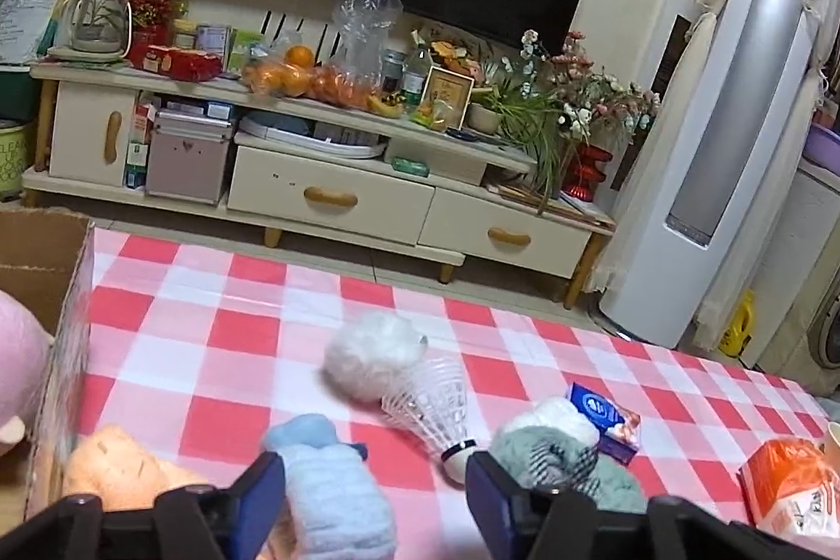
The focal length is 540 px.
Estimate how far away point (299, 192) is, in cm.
129.2
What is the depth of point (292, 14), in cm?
128.7
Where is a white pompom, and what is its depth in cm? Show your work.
Pixel: (376, 347)
Edge pixels: (337, 387), (405, 319)
Apparent size = √((405 - 337)² + (387 - 319)²) = 96 px
Physical size ≈ 6.4 cm
Distance from the camera = focal length · physical size / apparent size = 540 · 6.4 / 96 = 36.0 cm
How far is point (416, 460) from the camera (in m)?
0.336
